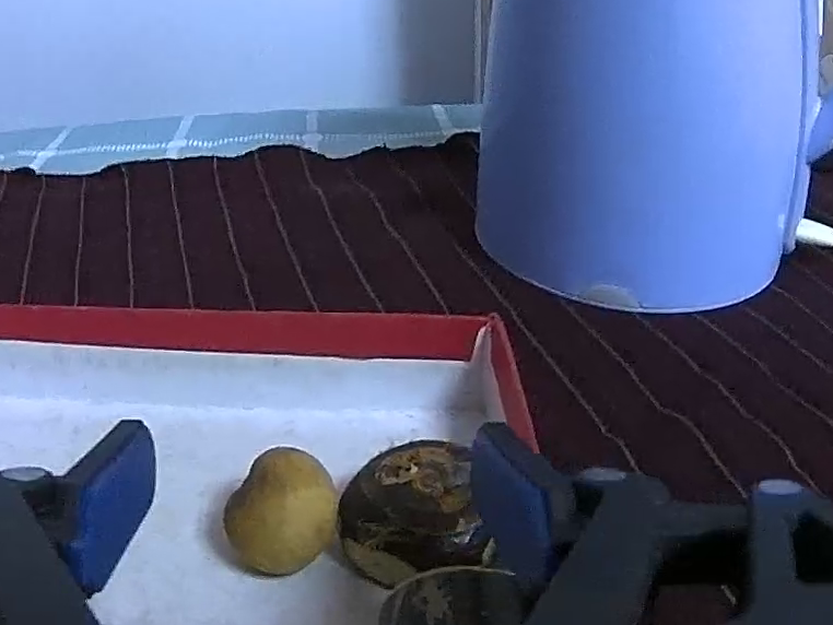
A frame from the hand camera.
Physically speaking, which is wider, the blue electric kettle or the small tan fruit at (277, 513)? blue electric kettle
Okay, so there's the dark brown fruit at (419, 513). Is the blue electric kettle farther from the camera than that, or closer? farther
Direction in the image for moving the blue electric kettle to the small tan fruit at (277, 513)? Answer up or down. down
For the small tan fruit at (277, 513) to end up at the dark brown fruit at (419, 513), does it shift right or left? right
